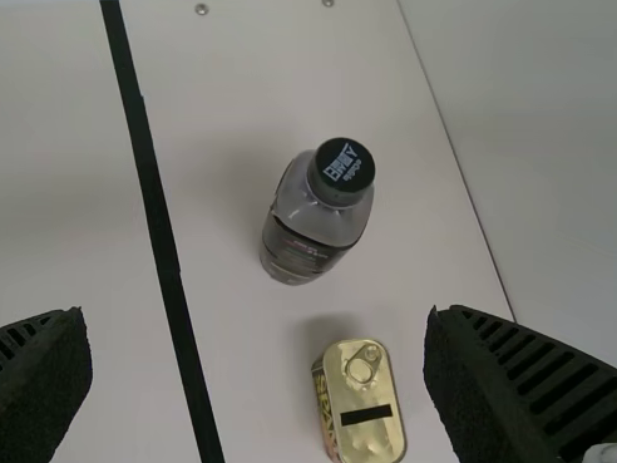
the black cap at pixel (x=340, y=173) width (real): 1.5in
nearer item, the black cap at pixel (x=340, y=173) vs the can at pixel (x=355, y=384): the black cap
